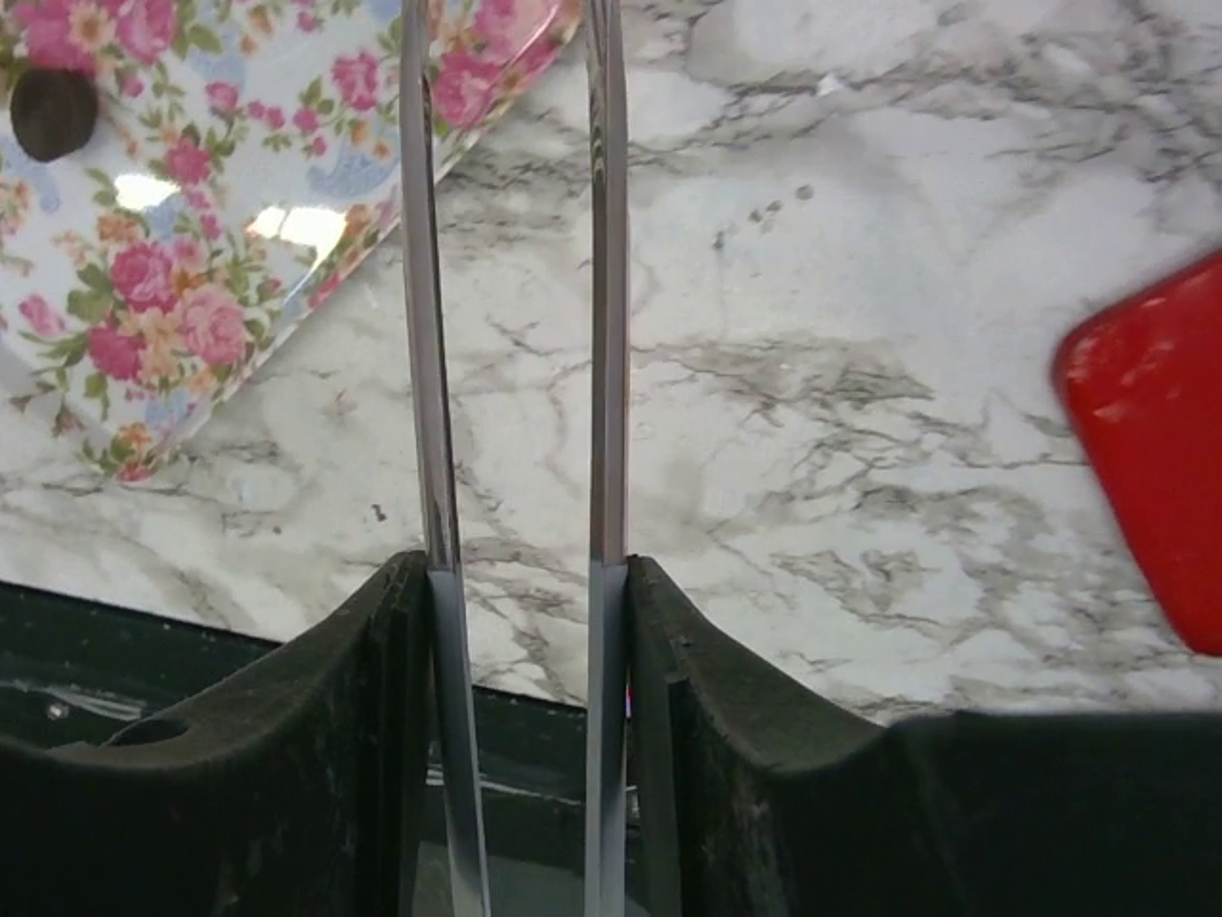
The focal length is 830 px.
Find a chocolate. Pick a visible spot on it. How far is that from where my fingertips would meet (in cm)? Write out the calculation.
Where the fingertips would meet: pixel (531, 569), depth ~ 14.9 cm
Chocolate: pixel (52, 96), depth ~ 29.5 cm
Forward = object depth - fingertip depth = 29.5 - 14.9 = 14.6 cm
Right of the fingertips ~ -17.8 cm
Down from the fingertips ~ -15.1 cm
Total distance = sqrt(forward**2 + right**2 + down**2) = sqrt(14.6**2 + (-17.8)**2 + (-15.1)**2) = 27.5 cm
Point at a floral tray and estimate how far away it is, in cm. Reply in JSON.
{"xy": [113, 272], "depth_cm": 34.4}
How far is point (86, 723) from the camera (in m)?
0.47
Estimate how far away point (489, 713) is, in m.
0.44
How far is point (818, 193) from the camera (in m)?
0.31
